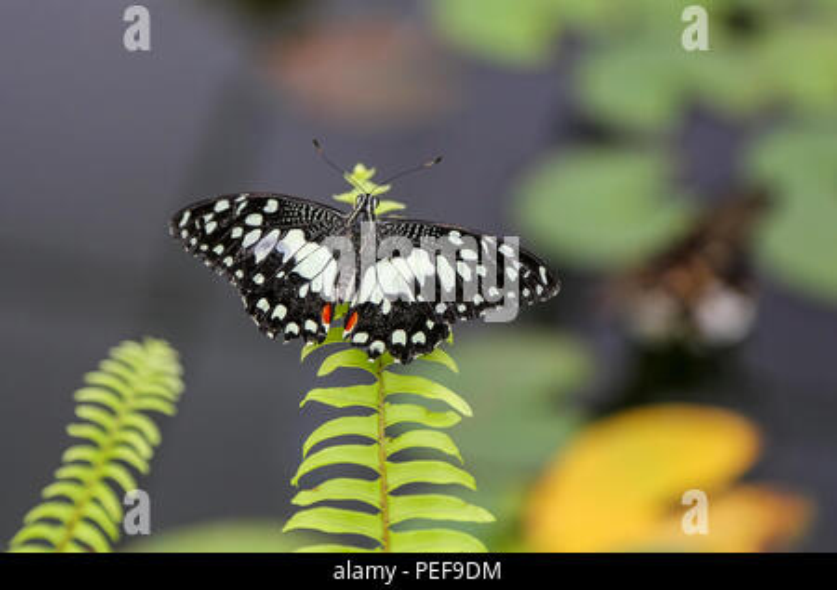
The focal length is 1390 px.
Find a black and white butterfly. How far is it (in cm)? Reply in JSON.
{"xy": [356, 278], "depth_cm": 30.5}
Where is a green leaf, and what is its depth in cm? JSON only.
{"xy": [105, 449], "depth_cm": 29.5}
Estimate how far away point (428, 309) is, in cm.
30.2
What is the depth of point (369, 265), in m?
0.306
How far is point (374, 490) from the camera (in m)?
0.292
